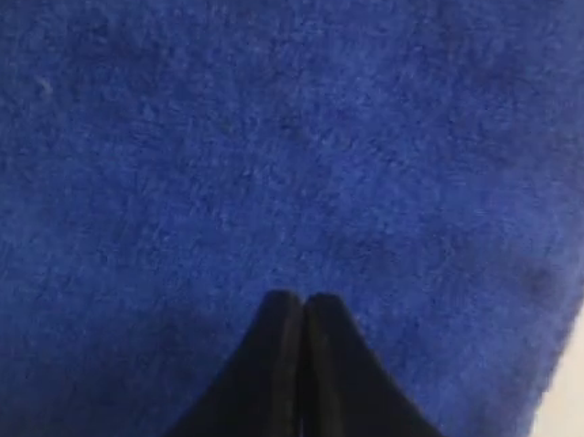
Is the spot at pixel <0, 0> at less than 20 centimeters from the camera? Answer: yes
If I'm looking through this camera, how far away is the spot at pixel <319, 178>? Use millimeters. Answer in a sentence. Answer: The spot at pixel <319, 178> is at a depth of 141 millimeters.
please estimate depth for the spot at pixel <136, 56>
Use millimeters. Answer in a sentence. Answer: The camera is separated from the spot at pixel <136, 56> by 127 millimeters.
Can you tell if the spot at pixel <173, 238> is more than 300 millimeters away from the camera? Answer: no
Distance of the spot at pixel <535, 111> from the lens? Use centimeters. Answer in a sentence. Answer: The depth of the spot at pixel <535, 111> is 14.6 centimeters.
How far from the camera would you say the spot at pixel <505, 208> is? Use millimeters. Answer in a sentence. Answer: Looking through the camera, the spot at pixel <505, 208> is about 152 millimeters away.
